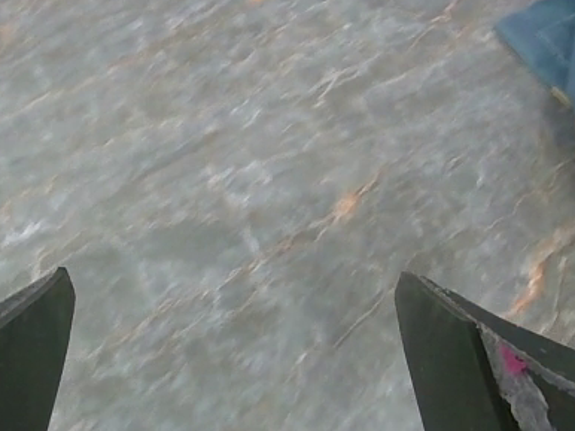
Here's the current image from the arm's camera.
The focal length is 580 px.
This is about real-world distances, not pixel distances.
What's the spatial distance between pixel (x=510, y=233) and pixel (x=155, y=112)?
23.4 centimeters
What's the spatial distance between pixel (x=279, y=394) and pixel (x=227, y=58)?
22.1 centimeters
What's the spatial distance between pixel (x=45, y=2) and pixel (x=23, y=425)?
39.0 centimeters
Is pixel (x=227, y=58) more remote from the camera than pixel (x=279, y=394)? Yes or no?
Yes
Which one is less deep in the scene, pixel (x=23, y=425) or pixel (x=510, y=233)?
Pixel (x=23, y=425)
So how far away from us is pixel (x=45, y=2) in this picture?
42.0 centimeters
